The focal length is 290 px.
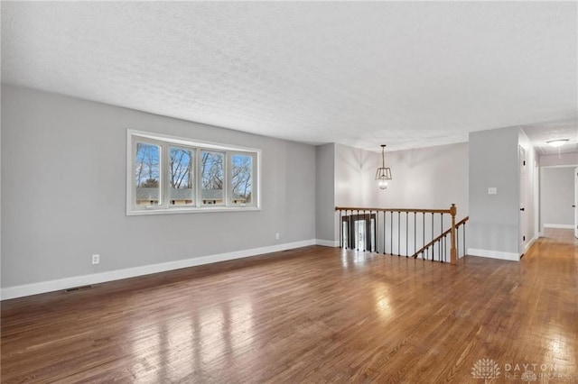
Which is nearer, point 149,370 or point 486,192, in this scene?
point 149,370

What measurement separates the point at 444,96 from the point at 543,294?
9.01 feet

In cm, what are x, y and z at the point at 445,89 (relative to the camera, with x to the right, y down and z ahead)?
(190, -124, 356)

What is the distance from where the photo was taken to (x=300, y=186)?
7.05 metres

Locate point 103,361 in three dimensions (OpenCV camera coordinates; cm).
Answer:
(-136, 124, 215)

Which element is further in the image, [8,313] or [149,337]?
[8,313]

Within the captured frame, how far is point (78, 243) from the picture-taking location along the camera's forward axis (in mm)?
3855

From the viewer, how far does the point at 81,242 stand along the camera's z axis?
12.8 feet

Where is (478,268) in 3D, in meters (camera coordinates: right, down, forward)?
(3.15, 1.27, 4.89)

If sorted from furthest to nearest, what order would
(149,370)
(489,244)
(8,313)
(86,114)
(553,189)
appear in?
(553,189) > (489,244) > (86,114) > (8,313) > (149,370)

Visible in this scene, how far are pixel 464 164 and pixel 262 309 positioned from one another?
21.6 feet

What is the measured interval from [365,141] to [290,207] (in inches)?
93.9

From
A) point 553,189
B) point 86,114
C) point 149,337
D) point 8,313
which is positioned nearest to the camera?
point 149,337

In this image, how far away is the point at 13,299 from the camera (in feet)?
11.1

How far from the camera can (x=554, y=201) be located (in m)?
11.2

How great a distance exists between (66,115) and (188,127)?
65.9 inches

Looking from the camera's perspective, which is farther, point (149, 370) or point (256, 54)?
point (256, 54)

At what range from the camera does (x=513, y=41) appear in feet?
8.00

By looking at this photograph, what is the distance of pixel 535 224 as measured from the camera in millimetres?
7945

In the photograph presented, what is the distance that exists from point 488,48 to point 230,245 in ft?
15.7

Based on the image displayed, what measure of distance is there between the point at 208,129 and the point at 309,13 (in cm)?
356

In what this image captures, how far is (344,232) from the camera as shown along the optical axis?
748cm

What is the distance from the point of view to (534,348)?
232 cm
